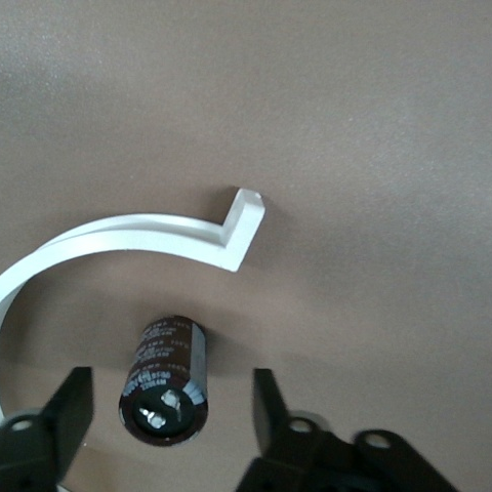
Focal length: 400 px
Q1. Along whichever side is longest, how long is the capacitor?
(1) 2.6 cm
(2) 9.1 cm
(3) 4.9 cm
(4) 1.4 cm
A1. (3) 4.9 cm

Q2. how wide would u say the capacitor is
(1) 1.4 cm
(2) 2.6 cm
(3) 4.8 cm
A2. (2) 2.6 cm

